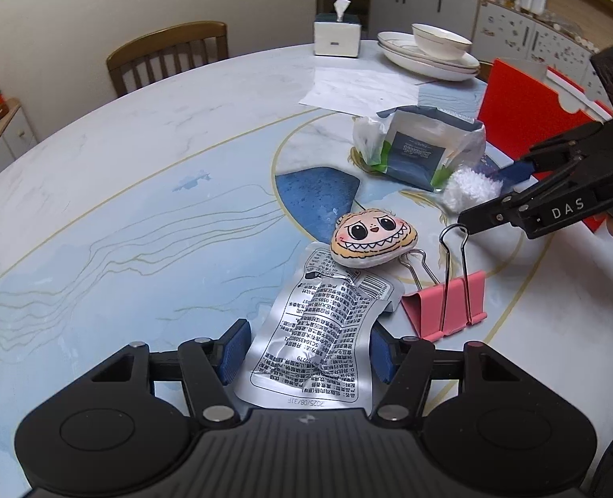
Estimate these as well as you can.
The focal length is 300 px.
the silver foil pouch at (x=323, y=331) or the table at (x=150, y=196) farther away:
the table
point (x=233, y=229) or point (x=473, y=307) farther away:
point (x=233, y=229)
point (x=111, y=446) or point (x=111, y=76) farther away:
point (x=111, y=76)
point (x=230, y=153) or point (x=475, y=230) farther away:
point (x=230, y=153)
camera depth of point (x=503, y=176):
21.1 cm
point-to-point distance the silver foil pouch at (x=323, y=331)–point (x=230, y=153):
20.8 cm
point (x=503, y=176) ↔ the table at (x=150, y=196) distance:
31.3 cm
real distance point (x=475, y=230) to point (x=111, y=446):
22.8 cm
